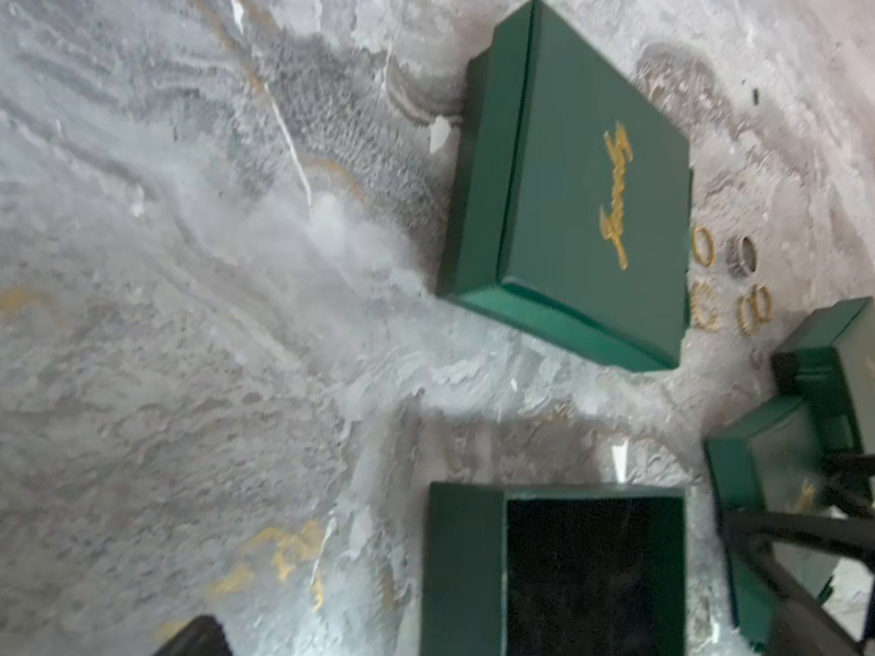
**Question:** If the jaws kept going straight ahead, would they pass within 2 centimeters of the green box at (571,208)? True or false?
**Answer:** false

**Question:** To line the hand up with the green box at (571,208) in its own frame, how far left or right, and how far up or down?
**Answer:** Right: 0.8 inches and up: 1.6 inches.

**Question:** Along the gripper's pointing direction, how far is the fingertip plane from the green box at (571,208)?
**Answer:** Approximately 3.6 inches.

